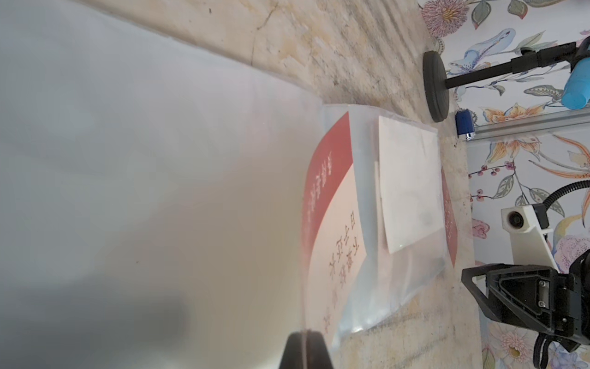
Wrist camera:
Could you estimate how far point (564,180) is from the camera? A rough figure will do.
I'd estimate 75 centimeters.
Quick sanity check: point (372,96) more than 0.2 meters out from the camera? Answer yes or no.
yes
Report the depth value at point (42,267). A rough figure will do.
9 centimeters, roughly.
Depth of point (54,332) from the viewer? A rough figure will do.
Point (54,332) sits about 9 centimeters away.
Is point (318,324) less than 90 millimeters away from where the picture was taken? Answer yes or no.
no
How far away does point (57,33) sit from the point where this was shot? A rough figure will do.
Roughly 9 centimeters.
